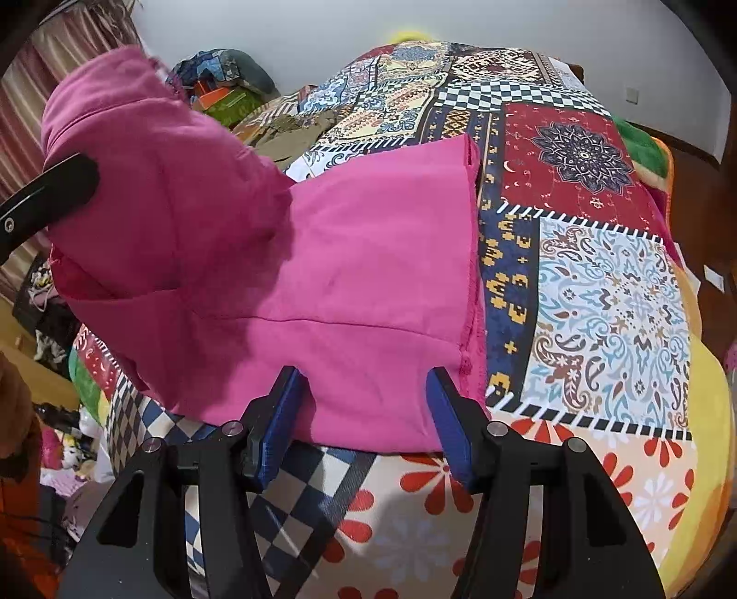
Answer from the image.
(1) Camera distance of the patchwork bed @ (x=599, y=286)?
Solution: 5.2 inches.
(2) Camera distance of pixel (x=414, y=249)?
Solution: 5.8 inches.
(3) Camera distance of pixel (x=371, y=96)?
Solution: 19.6 inches.
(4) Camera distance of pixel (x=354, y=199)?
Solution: 7.1 inches.
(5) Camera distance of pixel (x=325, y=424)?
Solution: 4.1 inches.
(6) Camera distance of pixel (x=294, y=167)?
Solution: 12.6 inches.
